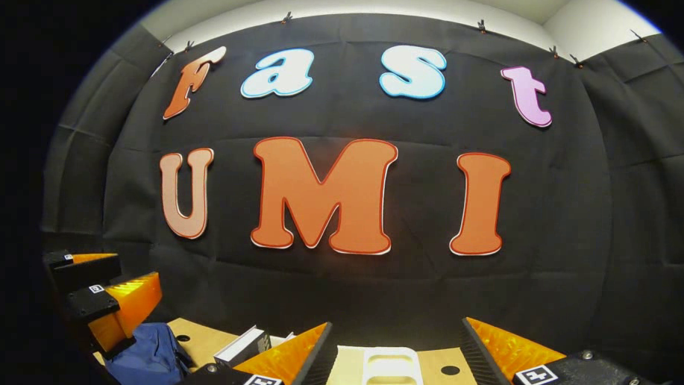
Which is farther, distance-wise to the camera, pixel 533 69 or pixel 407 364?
pixel 533 69

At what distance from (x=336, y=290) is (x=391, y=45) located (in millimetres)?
839

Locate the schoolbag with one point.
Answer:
(147, 364)

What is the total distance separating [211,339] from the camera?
0.57 m

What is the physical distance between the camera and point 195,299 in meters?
0.64

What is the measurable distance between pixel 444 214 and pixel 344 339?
491mm

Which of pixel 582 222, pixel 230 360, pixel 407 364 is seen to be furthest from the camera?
pixel 582 222

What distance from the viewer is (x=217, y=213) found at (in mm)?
609

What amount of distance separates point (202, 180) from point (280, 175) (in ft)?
0.86

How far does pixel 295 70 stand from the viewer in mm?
648

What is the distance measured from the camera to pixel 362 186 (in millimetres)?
548

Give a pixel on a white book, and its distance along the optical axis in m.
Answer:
(243, 345), 0.304 m

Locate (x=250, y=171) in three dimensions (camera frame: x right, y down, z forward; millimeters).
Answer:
(-242, -68, 600)

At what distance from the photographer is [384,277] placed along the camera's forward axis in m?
0.54

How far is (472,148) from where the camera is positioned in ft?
1.75

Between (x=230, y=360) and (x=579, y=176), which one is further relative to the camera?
(x=579, y=176)

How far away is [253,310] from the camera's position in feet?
1.99

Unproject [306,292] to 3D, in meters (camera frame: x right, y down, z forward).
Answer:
(-0.102, 0.293, 0.577)

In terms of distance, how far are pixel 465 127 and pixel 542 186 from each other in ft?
0.97
